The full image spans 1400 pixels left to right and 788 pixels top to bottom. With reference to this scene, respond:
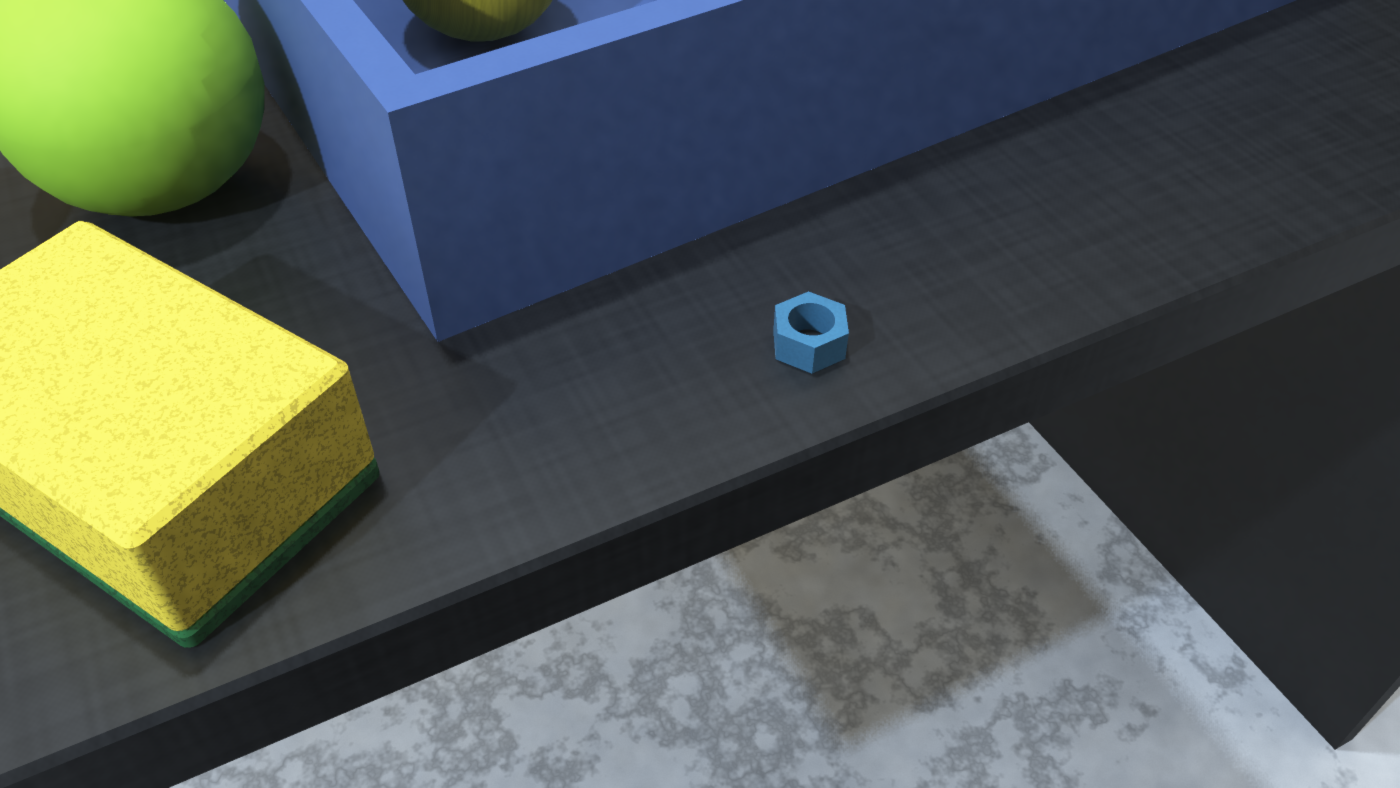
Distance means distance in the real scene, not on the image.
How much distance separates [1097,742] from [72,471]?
880 millimetres

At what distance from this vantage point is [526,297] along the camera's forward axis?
1.110 feet

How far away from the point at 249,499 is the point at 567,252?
11.7cm

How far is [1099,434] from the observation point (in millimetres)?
1090

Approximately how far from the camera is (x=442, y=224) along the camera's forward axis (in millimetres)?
305

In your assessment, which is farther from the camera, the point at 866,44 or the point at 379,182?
the point at 866,44

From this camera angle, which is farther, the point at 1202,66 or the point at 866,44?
the point at 1202,66

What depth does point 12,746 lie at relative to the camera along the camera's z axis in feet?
0.815

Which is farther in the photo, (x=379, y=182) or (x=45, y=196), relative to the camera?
(x=45, y=196)

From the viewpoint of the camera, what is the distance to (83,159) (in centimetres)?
32.4

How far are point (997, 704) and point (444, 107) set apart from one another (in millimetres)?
824

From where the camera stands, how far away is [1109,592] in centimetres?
105.1

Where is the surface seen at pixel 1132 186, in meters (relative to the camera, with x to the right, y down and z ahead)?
(0.139, -0.067, 0.381)

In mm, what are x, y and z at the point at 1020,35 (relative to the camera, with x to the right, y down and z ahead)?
(104, -116, 384)

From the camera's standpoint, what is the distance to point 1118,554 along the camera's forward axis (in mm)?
1079

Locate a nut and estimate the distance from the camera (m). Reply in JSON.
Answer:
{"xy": [815, 319], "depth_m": 0.332}

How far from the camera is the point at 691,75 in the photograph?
31.9 centimetres

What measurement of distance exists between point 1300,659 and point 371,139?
35.66 inches
